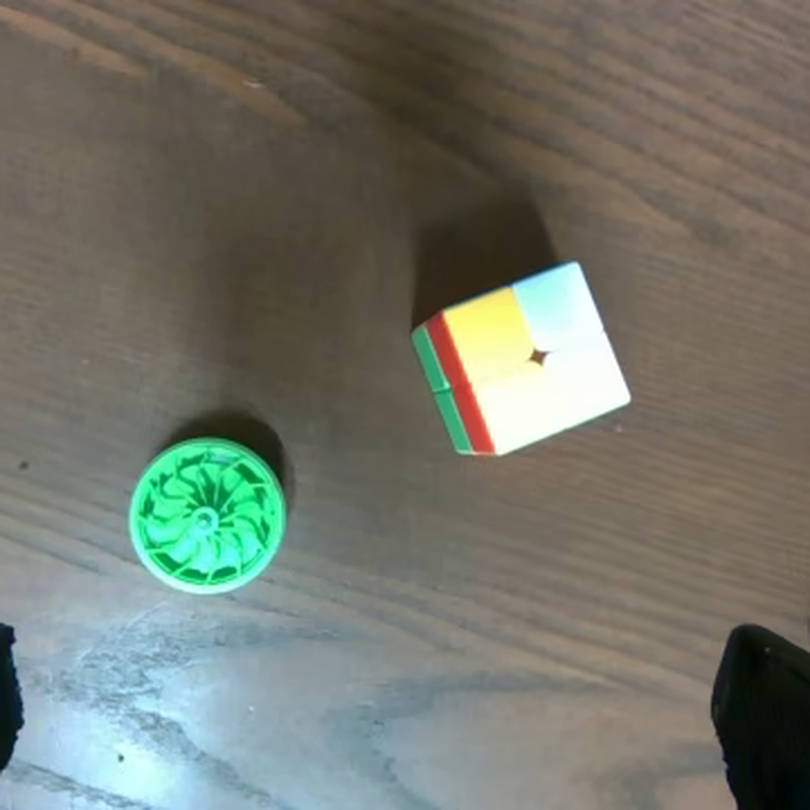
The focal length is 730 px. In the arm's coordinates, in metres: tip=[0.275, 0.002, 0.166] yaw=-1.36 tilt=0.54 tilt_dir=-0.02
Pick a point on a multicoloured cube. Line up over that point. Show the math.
Multicoloured cube: pixel (514, 349)
Going straight down, the gripper lands at: (285, 530)
Offset right in the picture ≈ 0.067 m
Offset up in the picture ≈ 0.061 m
Picture right, in the arm's axes = (cos(yaw), sin(yaw)) = (cos(-1.36), sin(-1.36)) = (0.209, -0.978)
Picture up, in the arm's axes = (-sin(yaw), cos(yaw)) = (0.978, 0.209)
Move = offset right × picture right + offset up × picture up = 0.067 × (0.209, -0.978) + 0.061 × (0.978, 0.209) = (0.074, -0.053) m
Goal = tip + move = (0.275, 0.002) + (0.074, -0.053) = (0.349, -0.051) m
Distance to move = √(0.074² + (-0.053)²) = 0.091 m
Lined up already (within 0.02 m)? 0.091 ≥ 0.02, so no
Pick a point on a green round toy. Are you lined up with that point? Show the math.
Green round toy: pixel (208, 502)
Going straight down, the gripper lands at: (285, 530)
Offset right in the picture ≈ -0.027 m
Offset up in the picture ≈ 0.011 m
Picture right, in the arm's axes = (cos(yaw), sin(yaw)) = (cos(-1.36), sin(-1.36)) = (0.209, -0.978)
Picture up, in the arm's axes = (-sin(yaw), cos(yaw)) = (0.978, 0.209)
Move = offset right × picture right + offset up × picture up = -0.027 × (0.209, -0.978) + 0.011 × (0.978, 0.209) = (0.005, 0.029) m
Goal = tip + move = (0.275, 0.002) + (0.005, 0.029) = (0.280, 0.031) m
Distance to move = √(0.005² + 0.029²) = 0.029 m
Lined up (within 0.02 m)? 0.029 ≥ 0.02, so no
